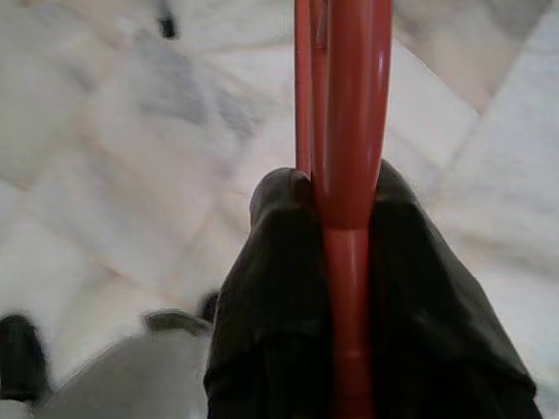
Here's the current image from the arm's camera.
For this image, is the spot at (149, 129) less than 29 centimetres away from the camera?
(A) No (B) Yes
A
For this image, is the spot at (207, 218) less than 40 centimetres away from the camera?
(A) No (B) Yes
A
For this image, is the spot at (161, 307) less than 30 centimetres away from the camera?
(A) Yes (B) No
B
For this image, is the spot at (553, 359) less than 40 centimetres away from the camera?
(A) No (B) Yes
A
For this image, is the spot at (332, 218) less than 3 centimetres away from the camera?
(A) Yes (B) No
B
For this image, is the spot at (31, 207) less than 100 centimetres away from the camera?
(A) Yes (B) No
A
